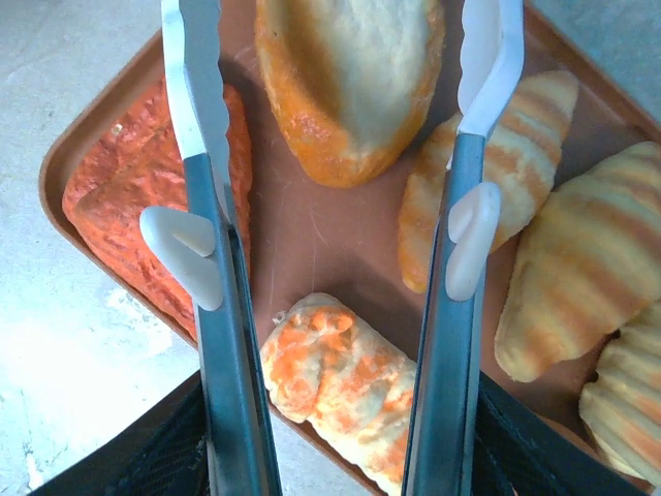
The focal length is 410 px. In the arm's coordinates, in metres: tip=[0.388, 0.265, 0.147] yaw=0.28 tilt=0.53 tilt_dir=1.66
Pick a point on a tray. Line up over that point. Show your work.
Tray: pixel (322, 238)
Where the gripper would land: (316, 324)
Error right in the image ≈ 0.007 m
Error up in the image ≈ 0.042 m
Image right, in the arm's axes = (cos(yaw), sin(yaw)) = (cos(0.28), sin(0.28)) = (0.961, 0.276)
Image up, in the arm's axes = (-sin(yaw), cos(yaw)) = (-0.276, 0.961)
Move = error right × image right + error up × image up = 0.007 × (0.961, 0.276) + 0.042 × (-0.276, 0.961) = (-0.005, 0.042) m
Goal = tip + move = (0.388, 0.265) + (-0.005, 0.042) = (0.383, 0.307) m
Length of the move = √((-0.005)² + 0.042²) = 0.042 m
Already lined up (within 0.02 m)? 0.042 ≥ 0.02, so no
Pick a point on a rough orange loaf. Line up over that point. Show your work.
Rough orange loaf: pixel (336, 376)
Where the gripper would land: (316, 324)
Error right in the image ≈ 0.009 m
Error up in the image ≈ -0.024 m
Image right, in the arm's axes = (cos(yaw), sin(yaw)) = (cos(0.28), sin(0.28)) = (0.961, 0.276)
Image up, in the arm's axes = (-sin(yaw), cos(yaw)) = (-0.276, 0.961)
Move = error right × image right + error up × image up = 0.009 × (0.961, 0.276) + (-0.024) × (-0.276, 0.961) = (0.015, -0.021) m
Goal = tip + move = (0.388, 0.265) + (0.015, -0.021) = (0.403, 0.244) m
Length of the move = √(0.015² + (-0.021)²) = 0.026 m
Already lined up (within 0.02 m)? 0.026 ≥ 0.02, so no
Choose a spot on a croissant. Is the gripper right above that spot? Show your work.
Croissant: pixel (524, 152)
Where the gripper would land: (316, 324)
Error right in the image ≈ 0.099 m
Error up in the image ≈ 0.079 m
Image right, in the arm's axes = (cos(yaw), sin(yaw)) = (cos(0.28), sin(0.28)) = (0.961, 0.276)
Image up, in the arm's axes = (-sin(yaw), cos(yaw)) = (-0.276, 0.961)
Move = error right × image right + error up × image up = 0.099 × (0.961, 0.276) + 0.079 × (-0.276, 0.961) = (0.073, 0.103) m
Goal = tip + move = (0.388, 0.265) + (0.073, 0.103) = (0.461, 0.368) m
Length of the move = √(0.073² + 0.103²) = 0.126 m
Lined up (within 0.02 m)? 0.126 ≥ 0.02, so no
